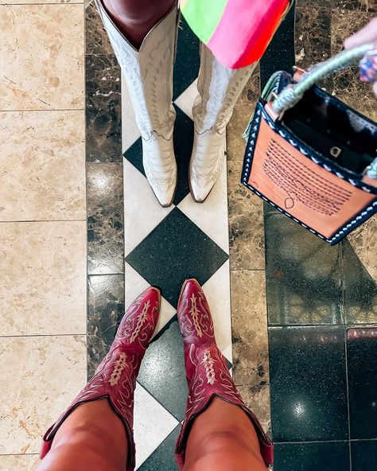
Width-wise, the purse handle at pixel (317, 75) comes in at two centimetres.
Width-wise, the beige marble tile at pixel (249, 328) comes in at nine centimetres.
The longest measurement of the beige marble tile at pixel (249, 328) is around twenty-nine centimetres.
Checking the white cowboy boot at pixel (212, 121) against the purse handle at pixel (317, 75), the farther from the camera turns out to be the white cowboy boot.
The range from the camera to the beige marble tile at pixel (249, 328) is one hundred sixty-four centimetres.
The beige marble tile at pixel (249, 328) and the purse handle at pixel (317, 75) sit about eighty-three centimetres from each other.
